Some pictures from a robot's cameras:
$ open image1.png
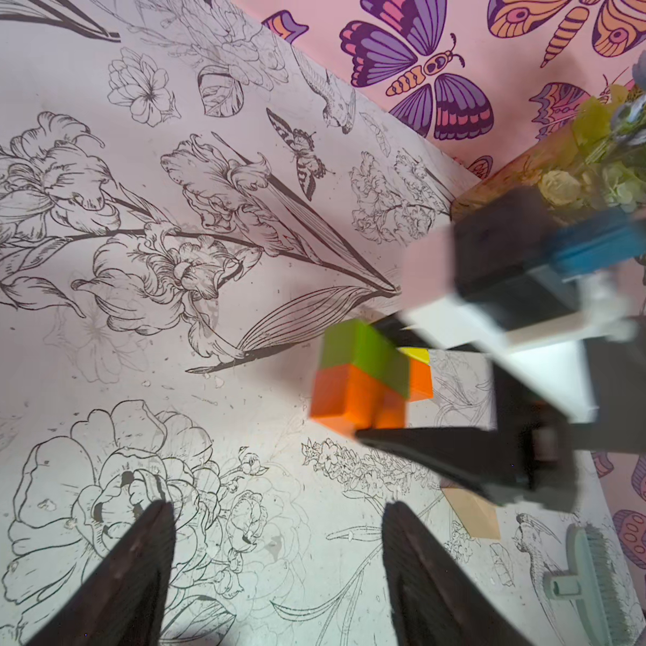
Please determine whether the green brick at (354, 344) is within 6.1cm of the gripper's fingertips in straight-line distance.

No.

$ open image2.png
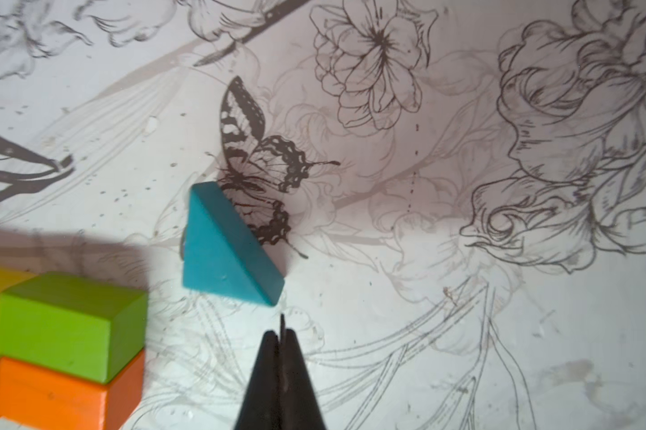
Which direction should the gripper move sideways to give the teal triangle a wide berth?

Right.

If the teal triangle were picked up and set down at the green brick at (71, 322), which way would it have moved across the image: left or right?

Left.

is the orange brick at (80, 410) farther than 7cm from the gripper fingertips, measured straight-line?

Yes.

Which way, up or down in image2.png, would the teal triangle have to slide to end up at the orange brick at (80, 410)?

Down.

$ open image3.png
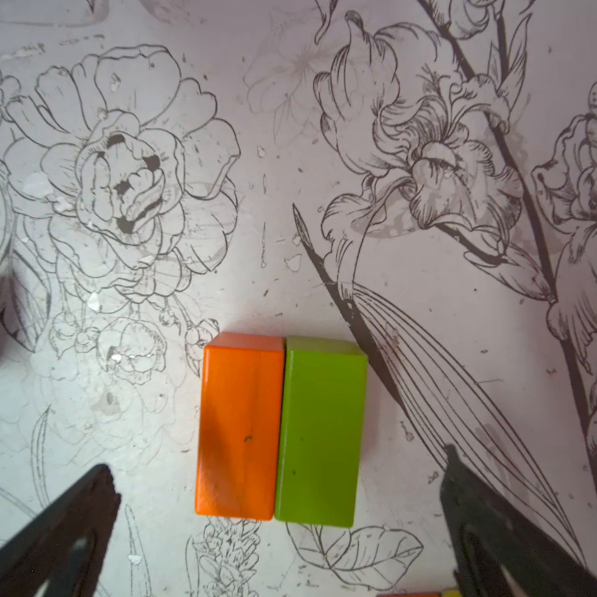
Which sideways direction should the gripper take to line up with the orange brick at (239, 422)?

Left.

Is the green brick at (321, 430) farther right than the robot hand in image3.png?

Yes.

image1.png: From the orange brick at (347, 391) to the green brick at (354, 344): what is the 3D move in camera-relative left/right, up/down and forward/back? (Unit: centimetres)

0.7cm right; 2.4cm up; 1.3cm forward.

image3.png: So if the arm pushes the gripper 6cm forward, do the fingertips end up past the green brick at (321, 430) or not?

Yes.

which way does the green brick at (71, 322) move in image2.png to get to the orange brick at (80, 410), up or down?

Down.

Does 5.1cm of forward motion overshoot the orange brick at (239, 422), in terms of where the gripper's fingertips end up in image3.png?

Yes.

